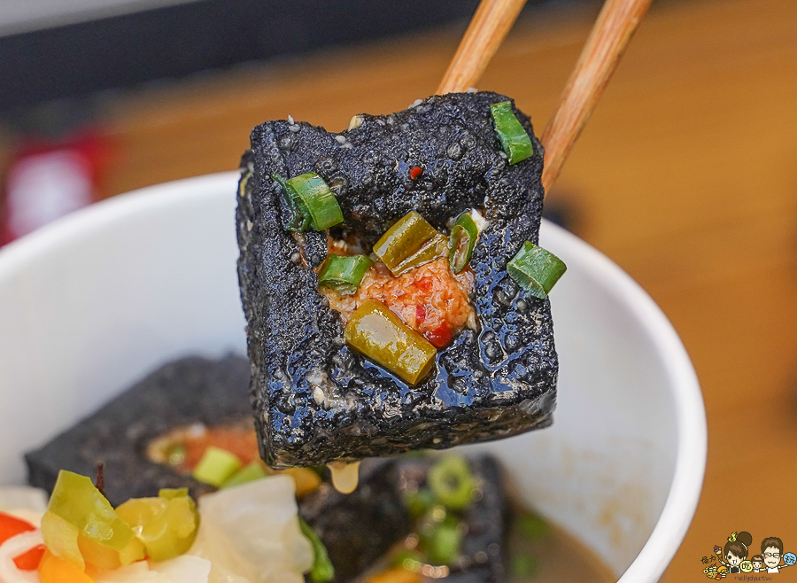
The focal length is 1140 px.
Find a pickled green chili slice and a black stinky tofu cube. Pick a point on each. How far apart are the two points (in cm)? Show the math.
Pickled green chili slice: pixel (87, 525), depth ≈ 17.5 cm
Black stinky tofu cube: pixel (372, 198), depth ≈ 16.9 cm
Gap in the image plane ≈ 6.6 cm
Depth gap = 17.5 - 16.9 = 0.6 cm
Distance = √(gap in the image plane² + depth gap²) = √(6.6² + 0.6²) = 6.6 cm
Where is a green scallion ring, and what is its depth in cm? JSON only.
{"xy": [310, 202], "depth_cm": 16.4}
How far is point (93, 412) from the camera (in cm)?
22.7
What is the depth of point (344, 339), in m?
0.17
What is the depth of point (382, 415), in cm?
16.1
